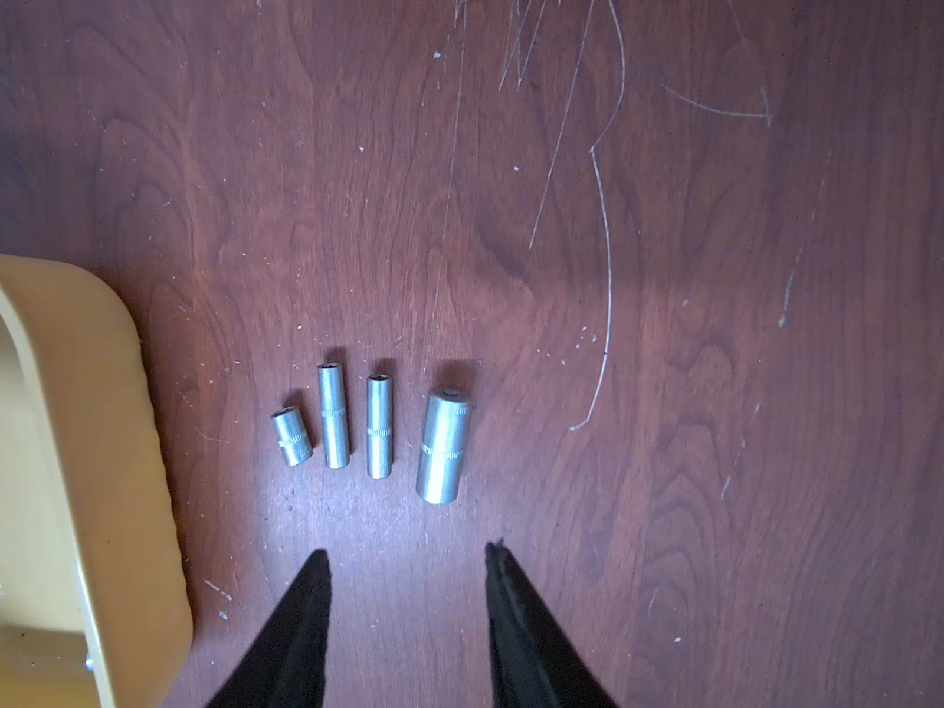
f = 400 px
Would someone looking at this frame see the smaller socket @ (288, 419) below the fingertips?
Nope.
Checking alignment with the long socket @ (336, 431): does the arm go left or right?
Going by the photo, left.
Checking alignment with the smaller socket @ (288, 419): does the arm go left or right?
Going by the photo, left.
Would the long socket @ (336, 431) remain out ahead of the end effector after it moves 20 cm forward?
Nope.
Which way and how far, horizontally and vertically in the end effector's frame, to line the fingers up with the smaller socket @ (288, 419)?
Shift 6.1 cm to the left and 2.3 cm down.
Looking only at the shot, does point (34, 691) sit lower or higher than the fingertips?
In the shot, point (34, 691) appears lower than the fingertips.
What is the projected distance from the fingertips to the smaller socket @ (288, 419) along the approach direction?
Estimated 9.0 cm.
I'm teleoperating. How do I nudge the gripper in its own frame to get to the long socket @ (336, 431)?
In the end effector's own frame, reaching the long socket @ (336, 431) takes a move of 3.9 cm to the left, 2.8 cm down and 8.8 cm forward.
